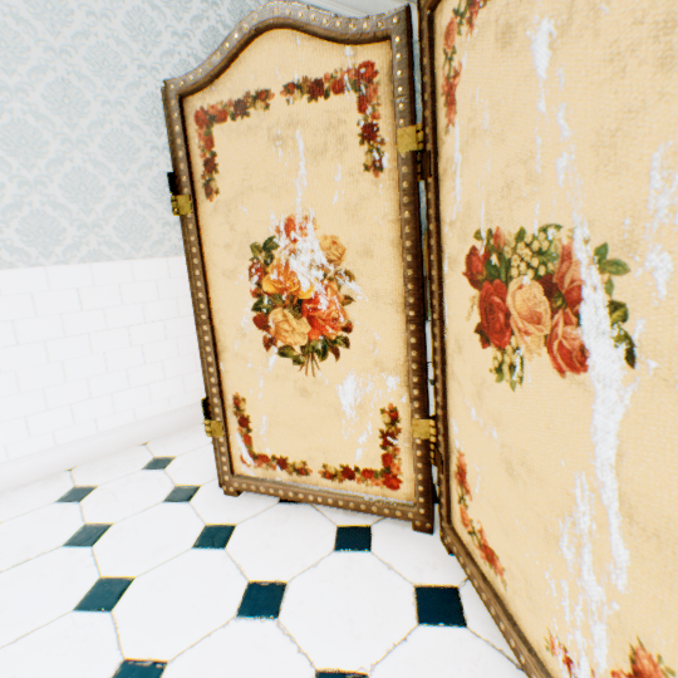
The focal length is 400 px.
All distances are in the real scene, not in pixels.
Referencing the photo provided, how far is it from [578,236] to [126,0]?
2846 mm

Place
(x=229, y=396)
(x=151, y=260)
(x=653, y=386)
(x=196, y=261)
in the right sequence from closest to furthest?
1. (x=653, y=386)
2. (x=196, y=261)
3. (x=229, y=396)
4. (x=151, y=260)

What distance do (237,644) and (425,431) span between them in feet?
2.93

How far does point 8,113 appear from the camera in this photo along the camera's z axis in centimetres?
194

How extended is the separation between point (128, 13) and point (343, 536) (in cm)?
302

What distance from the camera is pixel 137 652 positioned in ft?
4.10

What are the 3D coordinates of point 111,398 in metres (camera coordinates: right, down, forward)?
(-1.40, 0.36, 2.45)

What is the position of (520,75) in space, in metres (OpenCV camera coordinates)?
(0.37, -0.54, 0.80)

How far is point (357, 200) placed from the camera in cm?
143

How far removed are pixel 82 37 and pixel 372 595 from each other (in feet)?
9.94

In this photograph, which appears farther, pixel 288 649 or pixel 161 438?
pixel 161 438

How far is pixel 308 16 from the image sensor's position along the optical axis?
1310 millimetres

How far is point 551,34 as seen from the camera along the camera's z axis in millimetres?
705

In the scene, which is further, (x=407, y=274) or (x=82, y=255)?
(x=82, y=255)

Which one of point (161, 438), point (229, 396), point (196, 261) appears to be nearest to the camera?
point (196, 261)

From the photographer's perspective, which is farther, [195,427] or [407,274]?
[195,427]

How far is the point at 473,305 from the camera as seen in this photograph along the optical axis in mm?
1130

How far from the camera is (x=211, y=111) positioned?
154cm

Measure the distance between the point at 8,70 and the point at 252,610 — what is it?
8.89 ft

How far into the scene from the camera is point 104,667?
3.98 feet

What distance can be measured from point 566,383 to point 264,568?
1278 millimetres

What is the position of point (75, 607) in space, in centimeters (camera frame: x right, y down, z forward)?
(-91, 92, 142)

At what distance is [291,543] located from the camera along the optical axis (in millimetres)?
1649
